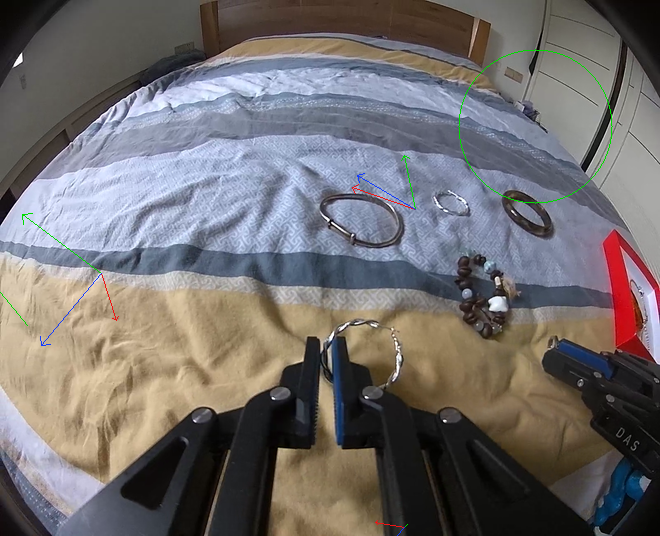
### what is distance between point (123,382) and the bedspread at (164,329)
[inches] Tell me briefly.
About 1.9 inches.

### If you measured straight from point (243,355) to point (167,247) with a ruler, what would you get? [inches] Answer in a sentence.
That's roughly 4.5 inches.

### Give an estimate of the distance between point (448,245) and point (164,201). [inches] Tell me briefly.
Roughly 10.5 inches.

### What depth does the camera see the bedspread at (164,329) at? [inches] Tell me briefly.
Close to 5.5 inches.

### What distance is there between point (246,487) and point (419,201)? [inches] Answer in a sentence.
I get 9.5 inches.

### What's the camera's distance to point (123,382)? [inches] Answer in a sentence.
It's roughly 4.5 inches from the lens.

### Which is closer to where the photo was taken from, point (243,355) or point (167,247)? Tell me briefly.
Looks like point (243,355).

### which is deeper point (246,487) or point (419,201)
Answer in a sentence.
It would be point (419,201).

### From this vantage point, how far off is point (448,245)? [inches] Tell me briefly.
Looks like 7.6 inches.

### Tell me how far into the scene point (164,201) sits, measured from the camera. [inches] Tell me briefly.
About 8.1 inches from the camera.

